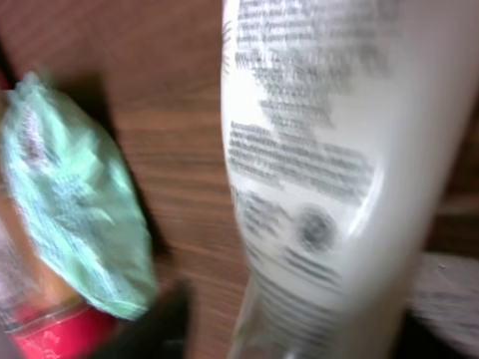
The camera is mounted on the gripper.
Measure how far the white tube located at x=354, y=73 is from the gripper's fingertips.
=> 65mm
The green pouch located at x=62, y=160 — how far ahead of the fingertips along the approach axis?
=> 64mm
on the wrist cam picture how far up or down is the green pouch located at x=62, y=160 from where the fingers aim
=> up: 18mm
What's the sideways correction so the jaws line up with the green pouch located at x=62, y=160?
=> left: 97mm
